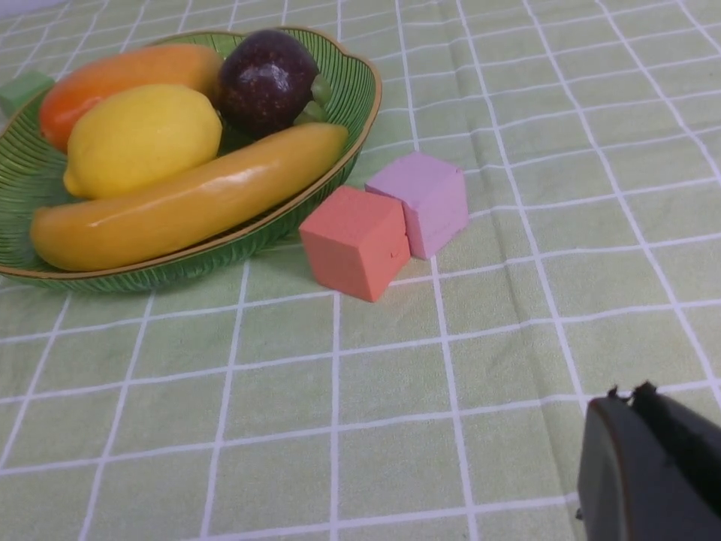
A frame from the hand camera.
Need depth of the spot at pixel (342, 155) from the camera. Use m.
About 0.369 meters
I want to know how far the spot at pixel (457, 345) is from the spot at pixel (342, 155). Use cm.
About 13.4 centimeters
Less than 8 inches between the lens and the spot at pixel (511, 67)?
No
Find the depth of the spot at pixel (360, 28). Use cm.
About 54.1 centimeters
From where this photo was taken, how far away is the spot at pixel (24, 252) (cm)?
About 37.3 centimeters
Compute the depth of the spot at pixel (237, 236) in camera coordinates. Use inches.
About 12.3 inches
